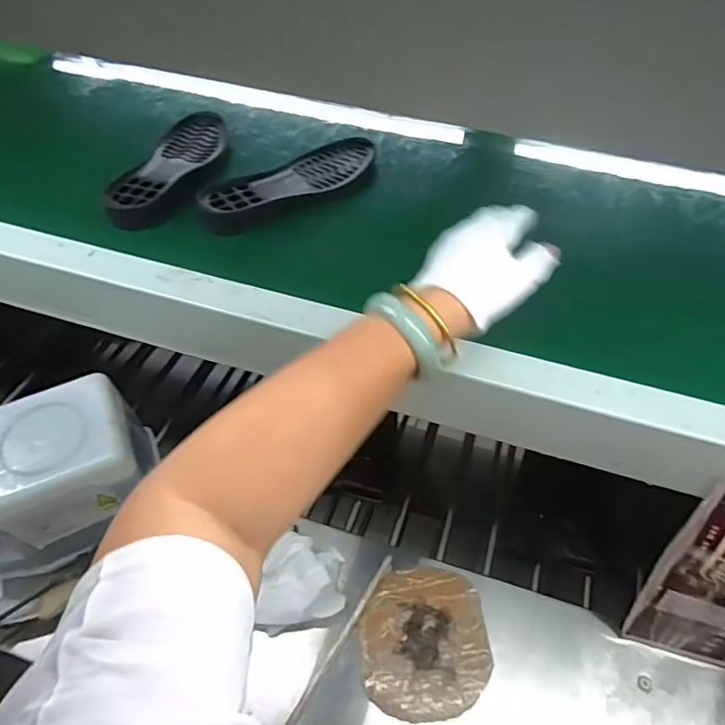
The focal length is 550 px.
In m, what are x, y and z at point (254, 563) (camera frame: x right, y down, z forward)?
(-0.061, 0.115, 0.325)

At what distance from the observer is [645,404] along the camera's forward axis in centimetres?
42.0

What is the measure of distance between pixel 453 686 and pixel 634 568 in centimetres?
27.5

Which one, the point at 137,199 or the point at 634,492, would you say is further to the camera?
the point at 634,492

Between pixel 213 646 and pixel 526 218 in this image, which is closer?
pixel 213 646

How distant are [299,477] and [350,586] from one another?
431mm

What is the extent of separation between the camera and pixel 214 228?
0.59 m

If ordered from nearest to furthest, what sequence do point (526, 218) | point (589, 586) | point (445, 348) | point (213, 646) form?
1. point (213, 646)
2. point (445, 348)
3. point (526, 218)
4. point (589, 586)

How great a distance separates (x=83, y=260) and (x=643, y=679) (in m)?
0.74

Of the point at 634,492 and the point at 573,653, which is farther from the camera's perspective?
the point at 634,492

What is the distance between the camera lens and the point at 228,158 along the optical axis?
0.70 meters

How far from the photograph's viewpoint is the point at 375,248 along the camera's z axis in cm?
66.7

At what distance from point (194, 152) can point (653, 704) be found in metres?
0.83

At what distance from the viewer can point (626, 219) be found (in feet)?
1.96

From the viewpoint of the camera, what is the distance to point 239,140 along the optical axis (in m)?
0.73

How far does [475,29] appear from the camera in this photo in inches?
35.46

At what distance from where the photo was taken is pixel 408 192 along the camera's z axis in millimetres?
646

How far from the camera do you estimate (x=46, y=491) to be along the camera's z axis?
0.63 meters

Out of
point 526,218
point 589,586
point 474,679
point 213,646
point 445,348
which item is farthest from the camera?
point 589,586

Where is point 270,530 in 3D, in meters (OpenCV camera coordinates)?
(-0.053, 0.098, 0.330)

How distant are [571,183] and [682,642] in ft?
1.78

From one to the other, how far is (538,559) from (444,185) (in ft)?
1.65

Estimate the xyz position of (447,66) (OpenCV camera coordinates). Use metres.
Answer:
(0.156, -0.540, 0.970)
